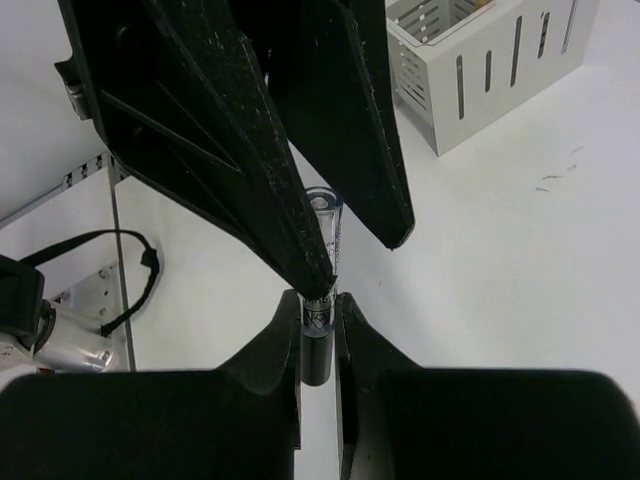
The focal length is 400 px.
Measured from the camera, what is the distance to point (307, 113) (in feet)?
0.43

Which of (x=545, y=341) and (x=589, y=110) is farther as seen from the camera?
(x=589, y=110)

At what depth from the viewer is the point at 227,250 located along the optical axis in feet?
1.54

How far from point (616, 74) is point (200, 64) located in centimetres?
48.8

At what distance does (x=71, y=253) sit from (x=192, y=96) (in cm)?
56.5

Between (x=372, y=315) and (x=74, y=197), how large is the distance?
520mm

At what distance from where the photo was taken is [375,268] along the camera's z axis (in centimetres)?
39.7

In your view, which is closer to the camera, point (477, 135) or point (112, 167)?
point (477, 135)

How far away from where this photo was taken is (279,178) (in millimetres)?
91

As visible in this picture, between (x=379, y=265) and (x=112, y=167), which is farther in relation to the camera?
(x=112, y=167)

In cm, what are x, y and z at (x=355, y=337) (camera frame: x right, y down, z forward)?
(0.7, 2.3, 9.9)

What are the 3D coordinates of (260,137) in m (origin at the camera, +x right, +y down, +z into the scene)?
(-0.015, -0.024, 0.088)

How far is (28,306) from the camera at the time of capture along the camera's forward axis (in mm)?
356

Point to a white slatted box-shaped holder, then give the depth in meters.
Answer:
(490, 70), 0.374 meters

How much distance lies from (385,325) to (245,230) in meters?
0.28

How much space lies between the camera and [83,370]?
0.43 meters

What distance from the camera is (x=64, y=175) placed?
0.67 m

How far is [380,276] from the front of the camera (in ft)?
1.28
